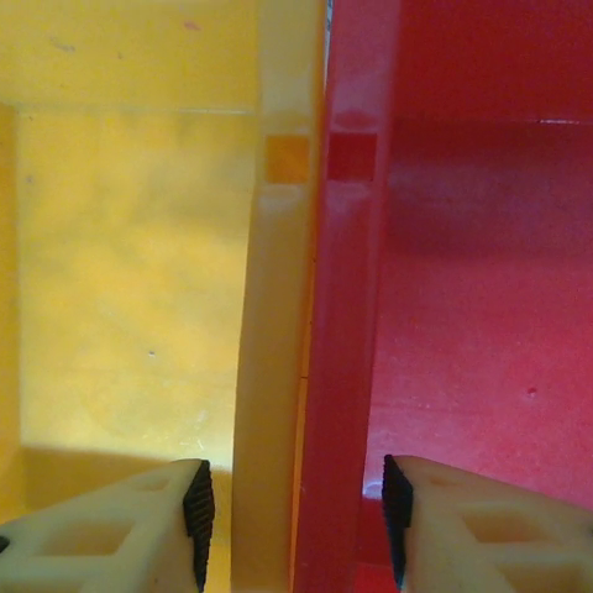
Vertical direction from the gripper axis to the yellow-orange bin located at column 126, row 272 in wrist view = up
the yellow-orange bin located at column 126, row 272 L-R distance from jaws (inches) = left by 2.2
required lateral move for the red bin located at column 510, row 284 = right
the yellow-orange bin located at column 126, row 272 along-axis offset from the fingertips (inches) = 3.1
the red bin located at column 510, row 284 offset from the jaw tips along pointing direction (inches) = 2.3
